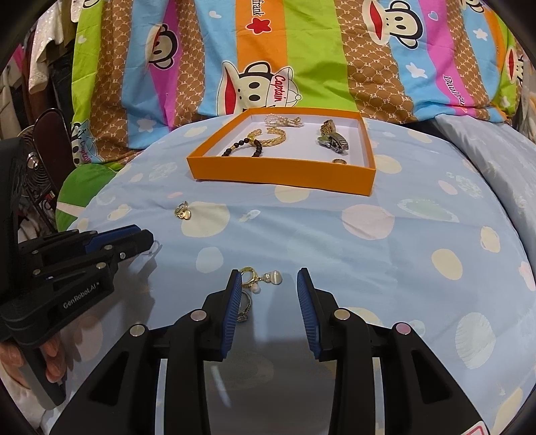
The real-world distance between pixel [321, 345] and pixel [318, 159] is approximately 23 cm.
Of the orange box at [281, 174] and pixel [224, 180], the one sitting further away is pixel [224, 180].
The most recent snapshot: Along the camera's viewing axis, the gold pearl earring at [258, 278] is 14 cm out.
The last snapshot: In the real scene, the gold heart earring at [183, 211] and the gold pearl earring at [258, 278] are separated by 12 cm, point to point.
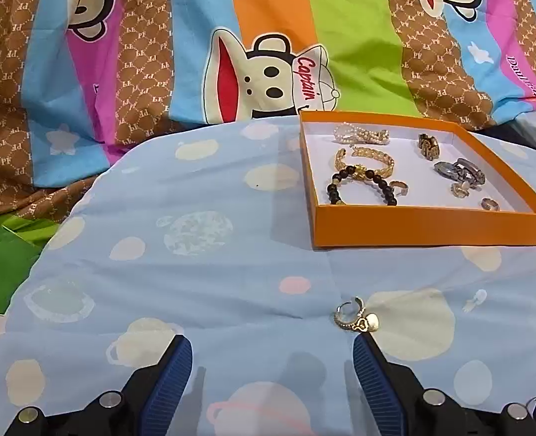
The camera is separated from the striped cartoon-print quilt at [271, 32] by 44 cm.
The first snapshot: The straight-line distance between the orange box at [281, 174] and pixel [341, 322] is 16 cm.
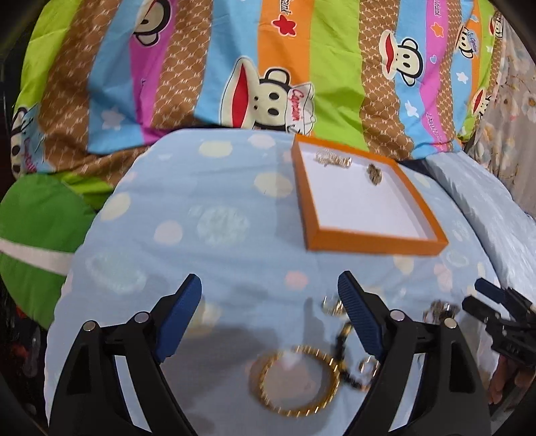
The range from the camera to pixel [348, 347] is 13 cm.
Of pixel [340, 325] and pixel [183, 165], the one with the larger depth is pixel [183, 165].
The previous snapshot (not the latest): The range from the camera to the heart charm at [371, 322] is 15 cm.
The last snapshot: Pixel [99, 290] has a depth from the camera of 13 cm.
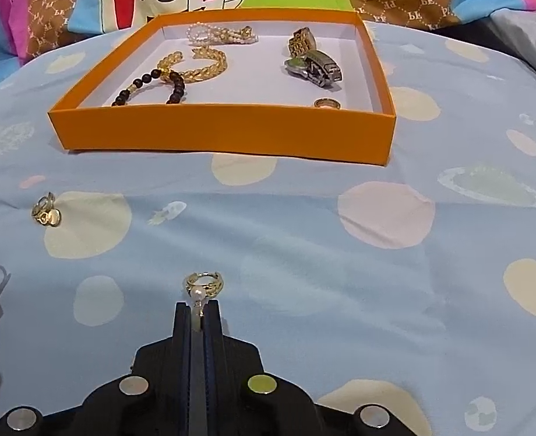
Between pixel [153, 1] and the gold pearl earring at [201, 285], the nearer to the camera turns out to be the gold pearl earring at [201, 285].
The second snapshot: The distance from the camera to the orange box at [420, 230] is 18 cm.
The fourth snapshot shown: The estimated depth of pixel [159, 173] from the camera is 19 cm.
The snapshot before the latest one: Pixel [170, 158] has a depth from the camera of 27 cm.
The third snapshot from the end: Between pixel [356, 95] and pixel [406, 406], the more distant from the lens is pixel [356, 95].
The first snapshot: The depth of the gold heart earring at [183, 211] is 21 cm.
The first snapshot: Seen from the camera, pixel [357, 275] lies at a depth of 14 cm.
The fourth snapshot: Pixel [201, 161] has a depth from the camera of 20 cm.
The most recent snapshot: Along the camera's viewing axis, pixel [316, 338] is 13 cm out.
